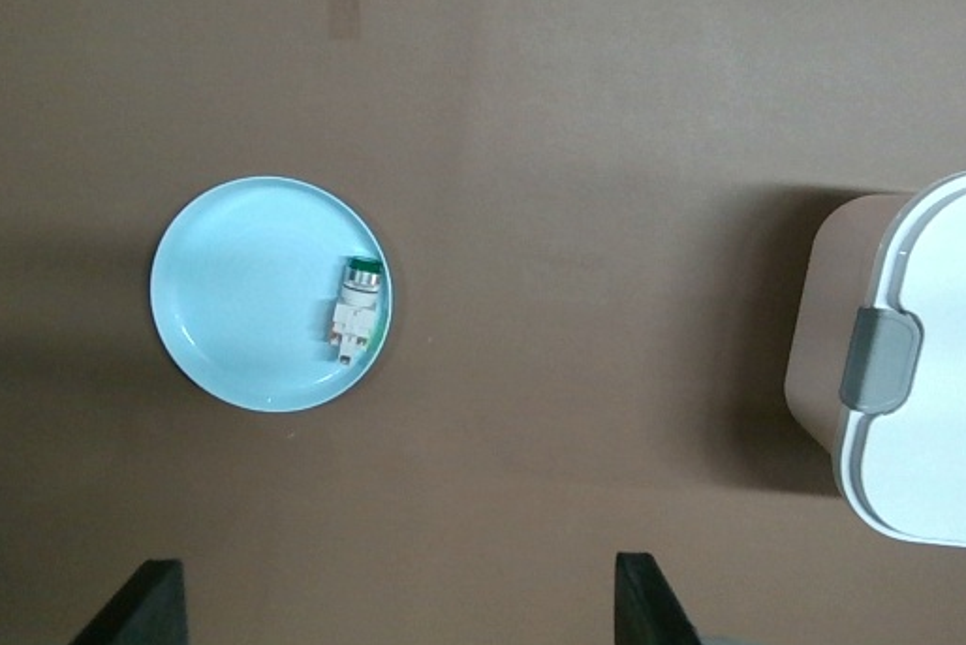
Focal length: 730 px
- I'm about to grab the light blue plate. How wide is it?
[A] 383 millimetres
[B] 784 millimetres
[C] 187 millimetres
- C
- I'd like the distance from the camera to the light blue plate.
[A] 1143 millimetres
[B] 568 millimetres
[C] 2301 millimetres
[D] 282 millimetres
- B
